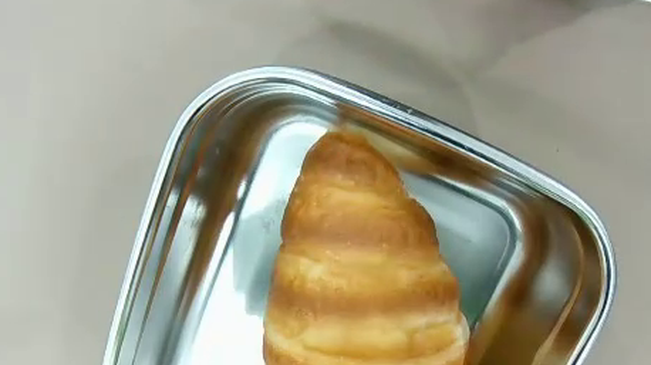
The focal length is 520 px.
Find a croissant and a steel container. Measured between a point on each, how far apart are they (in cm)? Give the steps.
Croissant: pixel (363, 317), depth ≈ 14.9 cm
Steel container: pixel (169, 260), depth ≈ 15.6 cm
Offset in the image plane ≈ 6.2 cm
Depth offset = 15.6 − 14.9 = 0.7 cm
Straight-line distance = √(offset in the image plane² + depth offset²) = √(6.2² + 0.7²) = 6.2 cm
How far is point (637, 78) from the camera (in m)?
0.157
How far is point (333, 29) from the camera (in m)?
0.166
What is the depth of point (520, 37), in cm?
15.9
